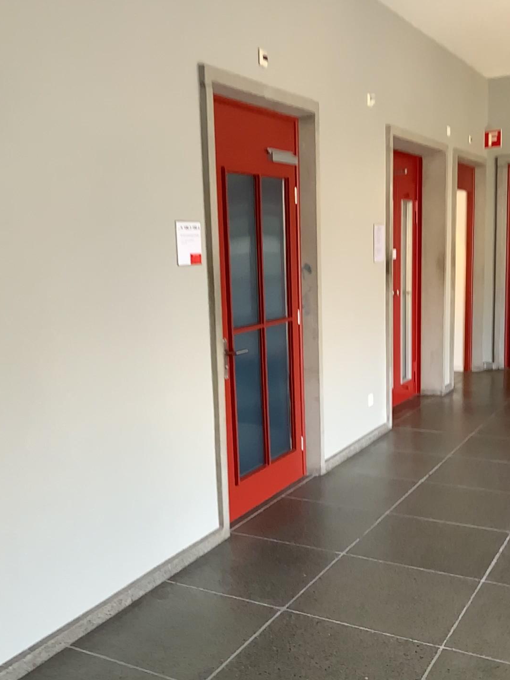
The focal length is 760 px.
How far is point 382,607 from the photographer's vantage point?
3.26 metres

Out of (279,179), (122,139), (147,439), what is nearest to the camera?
(122,139)

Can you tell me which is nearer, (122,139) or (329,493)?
(122,139)

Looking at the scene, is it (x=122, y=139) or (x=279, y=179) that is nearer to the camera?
(x=122, y=139)

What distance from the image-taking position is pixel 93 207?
3171 millimetres

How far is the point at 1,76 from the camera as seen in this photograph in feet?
8.89

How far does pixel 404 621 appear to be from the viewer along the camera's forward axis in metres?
3.13

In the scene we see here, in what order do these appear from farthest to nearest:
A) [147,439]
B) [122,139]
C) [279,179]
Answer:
[279,179], [147,439], [122,139]

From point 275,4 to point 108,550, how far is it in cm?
327

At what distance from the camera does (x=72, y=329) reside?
307 centimetres

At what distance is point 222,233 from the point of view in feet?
13.4

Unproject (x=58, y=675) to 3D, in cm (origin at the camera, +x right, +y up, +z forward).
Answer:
(-74, -126, 277)

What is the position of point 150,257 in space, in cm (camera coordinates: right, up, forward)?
(-49, 38, 355)

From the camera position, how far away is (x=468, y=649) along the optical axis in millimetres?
2898

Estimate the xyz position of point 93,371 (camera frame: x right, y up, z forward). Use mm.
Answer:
(-684, -135, 3197)

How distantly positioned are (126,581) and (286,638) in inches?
32.0

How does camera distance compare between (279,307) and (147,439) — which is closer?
(147,439)

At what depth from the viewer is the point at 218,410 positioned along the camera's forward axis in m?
4.09

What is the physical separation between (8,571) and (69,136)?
1706 mm

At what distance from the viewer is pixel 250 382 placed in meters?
4.54

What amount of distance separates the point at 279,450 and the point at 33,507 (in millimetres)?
2273

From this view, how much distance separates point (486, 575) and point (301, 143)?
9.34 feet

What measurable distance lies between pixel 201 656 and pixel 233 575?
77cm
